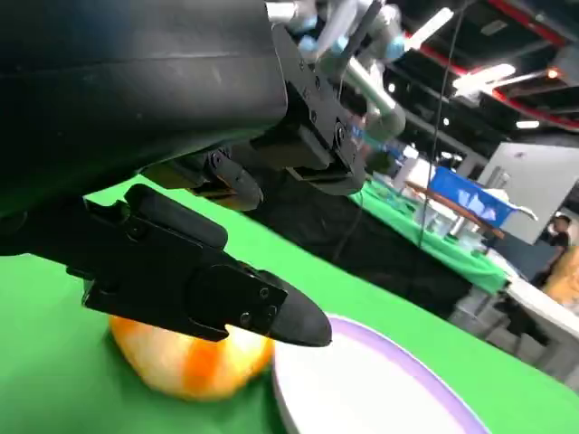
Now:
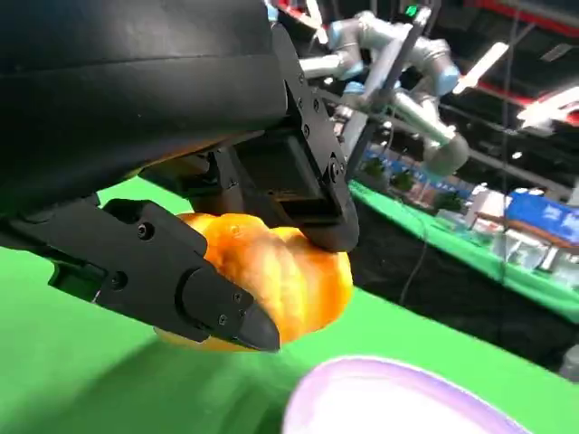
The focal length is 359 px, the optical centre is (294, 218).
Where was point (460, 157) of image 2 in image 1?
[398, 128]
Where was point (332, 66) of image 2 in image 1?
[288, 16]
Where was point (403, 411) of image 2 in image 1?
[344, 352]
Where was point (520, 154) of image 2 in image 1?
[449, 120]
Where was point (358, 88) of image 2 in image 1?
[312, 45]
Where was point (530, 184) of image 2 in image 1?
[453, 150]
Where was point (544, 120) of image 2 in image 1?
[473, 92]
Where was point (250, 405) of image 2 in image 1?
hidden
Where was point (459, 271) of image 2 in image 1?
[385, 235]
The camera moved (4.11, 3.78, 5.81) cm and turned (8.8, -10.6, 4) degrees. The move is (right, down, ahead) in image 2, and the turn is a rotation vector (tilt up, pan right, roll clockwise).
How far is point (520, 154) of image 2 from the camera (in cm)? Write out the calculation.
In image 1: (449, 120)
Lens distortion: small
Without the rotation = (449, 120) rotated by (-8.8, 10.6, -4) degrees = (522, 157)
Parallax in y = 157 - 154 = 3 px, too small to triangulate
Estimated depth: about 533.2 cm
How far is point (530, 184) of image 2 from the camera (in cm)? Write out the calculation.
In image 1: (453, 150)
Lens distortion: small
Without the rotation = (453, 150) rotated by (-8.8, 10.6, -4) degrees = (532, 188)
Parallax in y = 188 - 184 = 4 px, too small to triangulate
Estimated depth: about 531.5 cm
